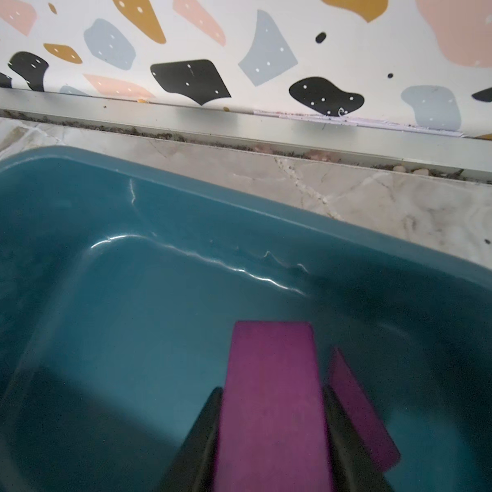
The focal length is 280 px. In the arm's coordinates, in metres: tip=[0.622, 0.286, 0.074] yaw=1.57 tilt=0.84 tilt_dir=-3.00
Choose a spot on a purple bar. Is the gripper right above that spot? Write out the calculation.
Purple bar: pixel (268, 404)
Going straight down, the gripper lands at: (274, 401)
Offset right in the picture ≈ 0.002 m
Offset up in the picture ≈ 0.002 m
Picture right, in the arm's axes = (cos(yaw), sin(yaw)) = (cos(1.57), sin(1.57)) = (0.001, 1.000)
Picture up, in the arm's axes = (-sin(yaw), cos(yaw)) = (-1.000, 0.001)
Move = offset right × picture right + offset up × picture up = 0.002 × (0.001, 1.000) + 0.002 × (-1.000, 0.001) = (-0.002, 0.002) m
Target = tip + move = (0.622, 0.286) + (-0.002, 0.002) = (0.620, 0.288) m
Length of the move = √((-0.002)² + 0.002²) = 0.003 m
Lined up (within 0.02 m)? 0.003 < 0.02, so yes
